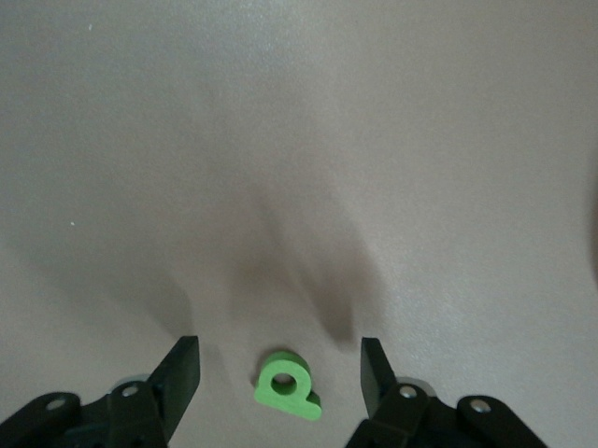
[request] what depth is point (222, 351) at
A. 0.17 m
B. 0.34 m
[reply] A
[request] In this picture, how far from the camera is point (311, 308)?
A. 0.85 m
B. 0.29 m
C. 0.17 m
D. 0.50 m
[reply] C
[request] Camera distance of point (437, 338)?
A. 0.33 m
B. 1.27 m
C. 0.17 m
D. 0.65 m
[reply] C
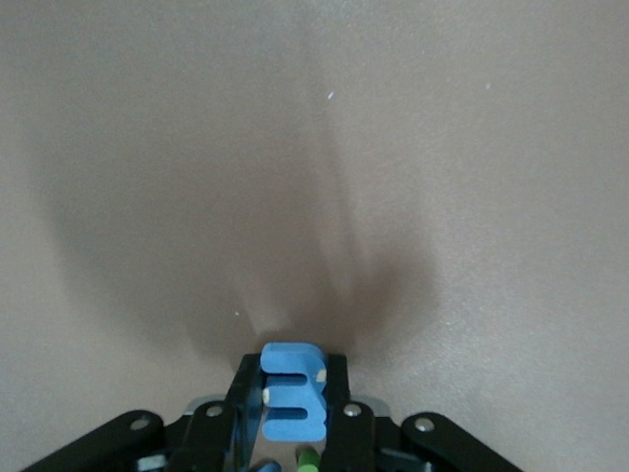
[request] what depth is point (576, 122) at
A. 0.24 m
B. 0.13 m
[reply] B
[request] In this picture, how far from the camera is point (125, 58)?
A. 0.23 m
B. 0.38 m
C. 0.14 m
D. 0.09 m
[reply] C
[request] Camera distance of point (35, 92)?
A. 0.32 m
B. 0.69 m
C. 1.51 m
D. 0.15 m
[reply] D
